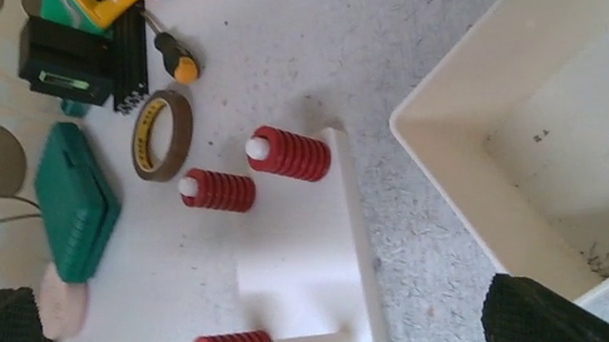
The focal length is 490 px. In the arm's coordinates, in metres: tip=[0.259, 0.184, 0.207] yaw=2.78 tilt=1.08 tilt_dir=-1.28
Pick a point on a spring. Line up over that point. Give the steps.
Spring: at (282, 153)
Going straight down, the gripper lands at: (590, 299)
Error right in the image ~ -0.134 m
Error up in the image ~ 0.087 m
Image right, in the arm's axes = (cos(yaw), sin(yaw)) = (cos(2.78), sin(2.78)) = (-0.935, 0.354)
Image up, in the arm's axes = (-sin(yaw), cos(yaw)) = (-0.354, -0.935)
Move = error right * image right + error up * image up = -0.134 * (-0.935, 0.354) + 0.087 * (-0.354, -0.935) = (0.094, -0.129) m
New position = tip + move = (0.259, 0.184) + (0.094, -0.129) = (0.353, 0.055) m
Length of the move = sqrt(0.094**2 + (-0.129)**2) = 0.160 m
Already lined up (within 0.02 m)? 0.160 >= 0.02, so no
